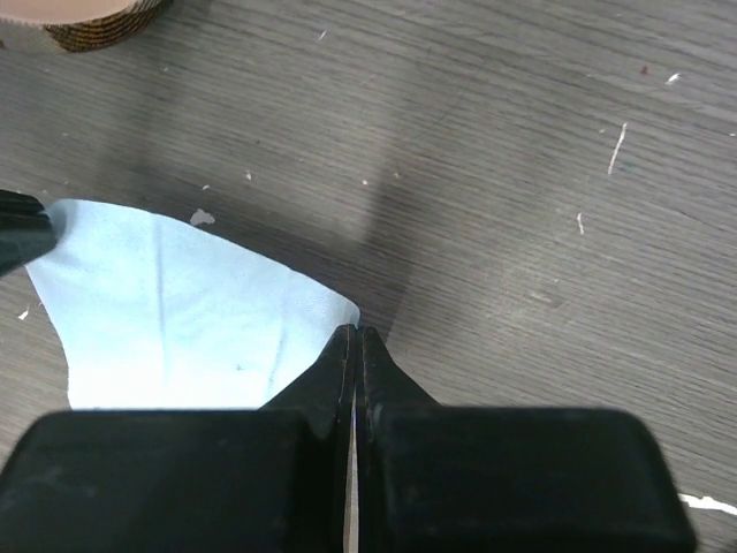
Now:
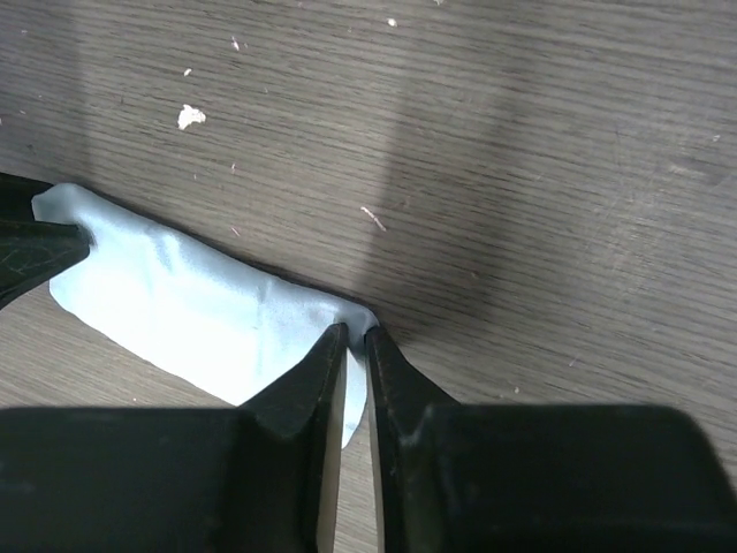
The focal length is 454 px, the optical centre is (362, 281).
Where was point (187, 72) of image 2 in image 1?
[205, 187]
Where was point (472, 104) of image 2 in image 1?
[413, 240]
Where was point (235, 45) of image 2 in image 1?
[248, 176]
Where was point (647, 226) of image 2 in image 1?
[518, 329]
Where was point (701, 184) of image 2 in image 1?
[549, 306]
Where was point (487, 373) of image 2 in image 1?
hidden
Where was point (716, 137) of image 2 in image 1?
[556, 280]
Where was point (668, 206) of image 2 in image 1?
[530, 318]
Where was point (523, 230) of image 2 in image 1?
[441, 325]
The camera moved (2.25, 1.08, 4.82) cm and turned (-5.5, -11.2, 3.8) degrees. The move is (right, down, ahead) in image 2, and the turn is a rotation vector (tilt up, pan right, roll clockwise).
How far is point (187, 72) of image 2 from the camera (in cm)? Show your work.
Same point in image 1: (205, 187)
Lens distortion: small
Without the rotation = (205, 187) rotated by (5.5, 11.2, -3.8) degrees = (290, 154)
Parallax in x = 290 - 187 = 103 px
Pixels from centre = 290 - 362 = -72 px
Depth = (focal length · move right - pixels from centre · move ahead) / parallax = (454 · 2.25 - (-72) · 4.82) / 103 = (1021.5 - (-347.04)) / 103 = 1368.54 / 103 = 13.3 cm
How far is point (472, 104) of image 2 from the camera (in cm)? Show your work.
Same point in image 1: (413, 240)
Lens distortion: small
Without the rotation = (413, 240) rotated by (5.5, 11.2, -3.8) degrees = (503, 186)
Parallax in y = 186 - 104 = 82 px
Pixels from centre = 186 - 281 = -95 px
Depth = (focal length · move down - pixels from centre · move ahead) / parallax = (454 · 1.08 - (-95) · 4.82) / 82 = (490.32 - (-457.9)) / 82 = 948.22 / 82 = 11.6 cm
